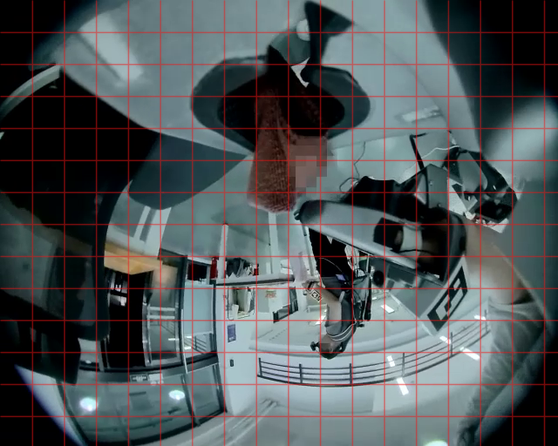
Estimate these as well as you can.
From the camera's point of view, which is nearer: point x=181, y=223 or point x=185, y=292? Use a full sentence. Measured from the camera, the closer of point x=181, y=223 and point x=185, y=292 is point x=181, y=223.
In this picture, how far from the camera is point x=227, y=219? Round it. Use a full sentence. From the lens, point x=227, y=219 is about 150 centimeters away.
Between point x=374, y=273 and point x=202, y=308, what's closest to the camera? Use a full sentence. Comparing point x=374, y=273 and point x=202, y=308, the smaller distance from the camera belongs to point x=374, y=273.
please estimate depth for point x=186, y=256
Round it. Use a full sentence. The camera's distance to point x=186, y=256 comes out to 265 centimeters.
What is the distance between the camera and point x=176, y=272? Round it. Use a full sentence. The distance between the lens and point x=176, y=272 is 238 centimeters.
